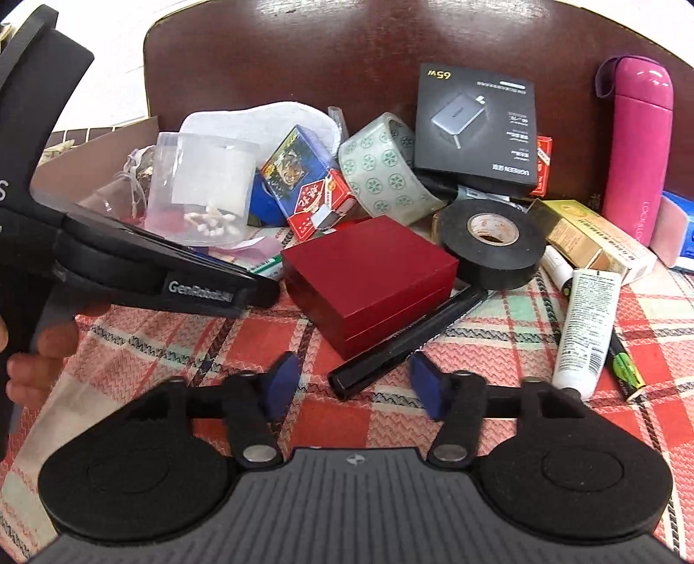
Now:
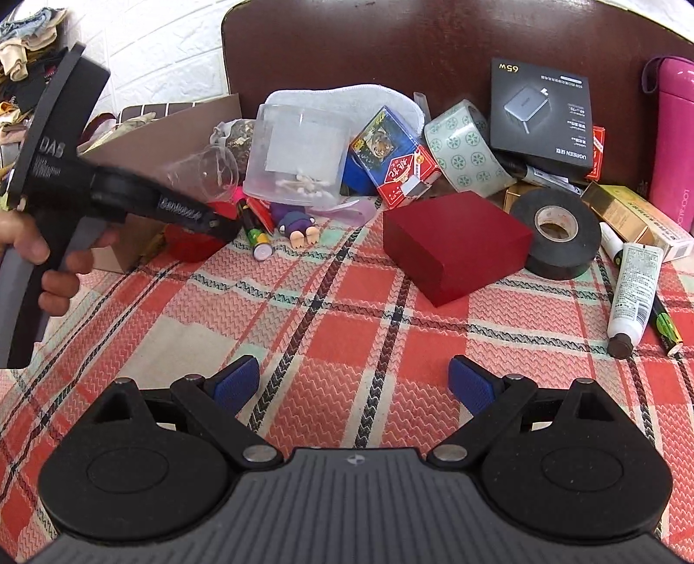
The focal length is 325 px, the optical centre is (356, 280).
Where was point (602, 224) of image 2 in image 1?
[548, 247]
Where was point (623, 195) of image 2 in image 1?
[573, 210]
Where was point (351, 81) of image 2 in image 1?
[269, 98]
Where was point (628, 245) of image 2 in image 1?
[579, 272]
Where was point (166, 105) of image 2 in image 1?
[87, 130]
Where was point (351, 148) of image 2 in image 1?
[260, 175]
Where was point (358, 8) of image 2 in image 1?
[278, 16]
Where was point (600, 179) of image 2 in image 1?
[546, 194]
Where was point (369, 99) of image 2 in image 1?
[283, 118]
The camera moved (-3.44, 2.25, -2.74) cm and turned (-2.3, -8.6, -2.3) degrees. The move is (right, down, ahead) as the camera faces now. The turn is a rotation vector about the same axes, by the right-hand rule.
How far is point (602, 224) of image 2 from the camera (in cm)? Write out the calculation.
Match in image 1: (548, 247)
Lens distortion: too large to triangulate
Depth ≈ 22.5 cm
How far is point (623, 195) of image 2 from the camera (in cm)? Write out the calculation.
Match in image 1: (573, 210)
Lens distortion: too large to triangulate
Depth ≈ 24.8 cm
